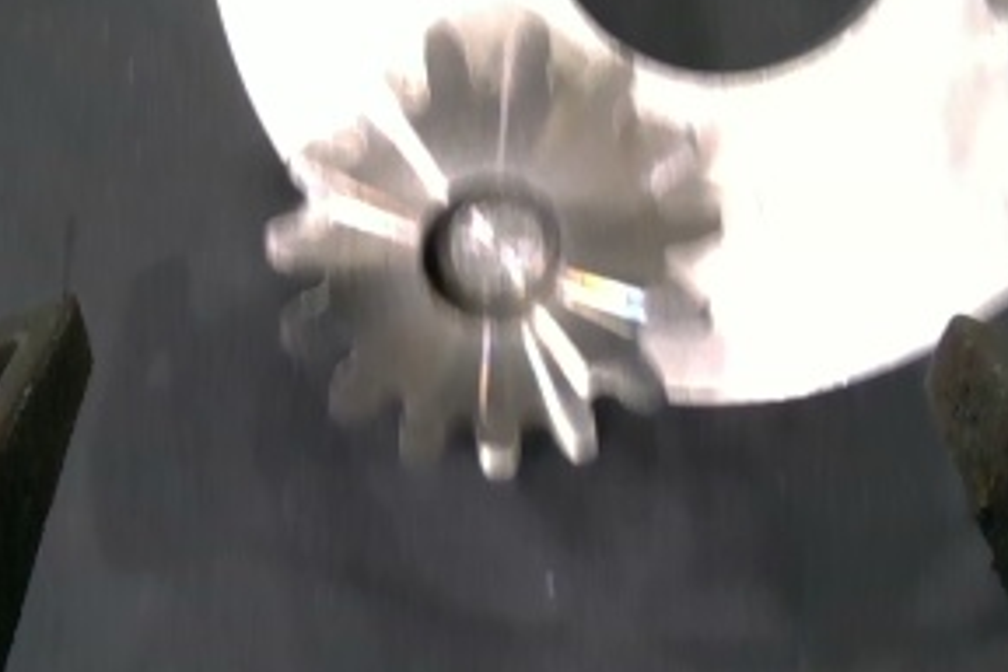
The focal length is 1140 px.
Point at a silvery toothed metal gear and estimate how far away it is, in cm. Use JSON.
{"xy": [512, 204], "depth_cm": 12.9}
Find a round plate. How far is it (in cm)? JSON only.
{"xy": [918, 173], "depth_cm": 15.5}
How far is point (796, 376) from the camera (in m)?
0.163
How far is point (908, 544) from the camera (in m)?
0.178
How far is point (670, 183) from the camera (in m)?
0.128
